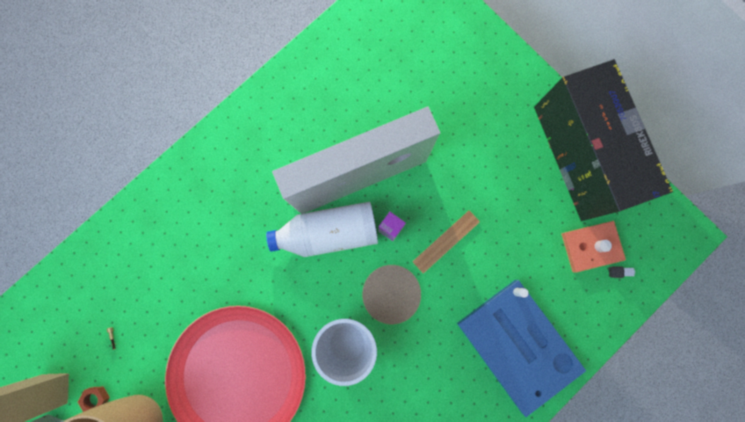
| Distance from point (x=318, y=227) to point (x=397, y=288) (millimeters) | 152 mm |
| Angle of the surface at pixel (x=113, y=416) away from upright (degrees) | 1° |
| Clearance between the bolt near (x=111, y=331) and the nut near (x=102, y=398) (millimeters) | 53 mm |
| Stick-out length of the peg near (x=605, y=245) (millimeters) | 16 mm |
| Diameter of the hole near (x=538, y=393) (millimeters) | 9 mm |
